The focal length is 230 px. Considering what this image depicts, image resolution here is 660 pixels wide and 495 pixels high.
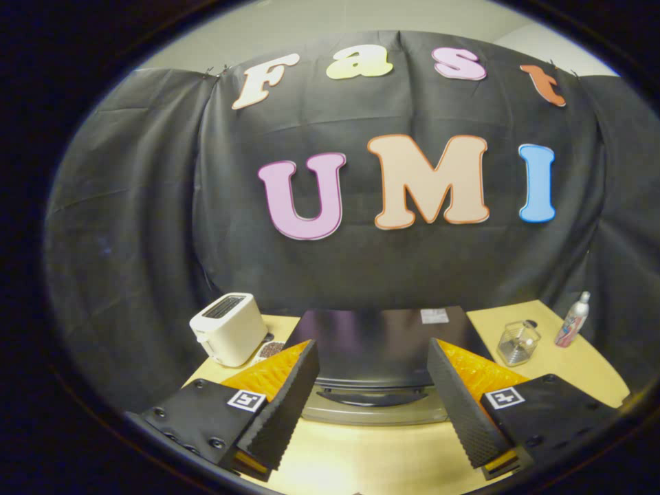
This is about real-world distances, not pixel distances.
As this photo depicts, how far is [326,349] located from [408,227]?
0.464 meters

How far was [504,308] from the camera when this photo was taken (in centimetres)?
58.7

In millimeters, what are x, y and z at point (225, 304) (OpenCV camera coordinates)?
(-323, 188, 610)

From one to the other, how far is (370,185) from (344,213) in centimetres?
12.4

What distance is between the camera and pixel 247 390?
79mm

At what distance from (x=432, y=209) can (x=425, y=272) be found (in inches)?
9.03

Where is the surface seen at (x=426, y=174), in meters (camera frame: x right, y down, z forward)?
(0.261, -0.242, 0.562)

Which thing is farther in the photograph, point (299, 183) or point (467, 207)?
point (299, 183)

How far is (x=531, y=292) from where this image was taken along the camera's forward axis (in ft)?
1.847

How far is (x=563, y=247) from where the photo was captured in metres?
0.479

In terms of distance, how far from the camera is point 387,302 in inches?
28.38

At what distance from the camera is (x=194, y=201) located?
0.827m

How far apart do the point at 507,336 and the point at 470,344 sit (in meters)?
0.269

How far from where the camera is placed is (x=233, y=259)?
84.4 cm

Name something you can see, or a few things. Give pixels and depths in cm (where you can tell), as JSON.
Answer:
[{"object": "glass jar", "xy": [518, 342]}, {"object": "toaster oven", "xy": [377, 344], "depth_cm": 32.0}, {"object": "white toaster", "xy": [229, 328], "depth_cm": 51.4}]

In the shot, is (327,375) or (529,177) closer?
(327,375)

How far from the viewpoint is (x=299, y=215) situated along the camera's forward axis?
721 mm
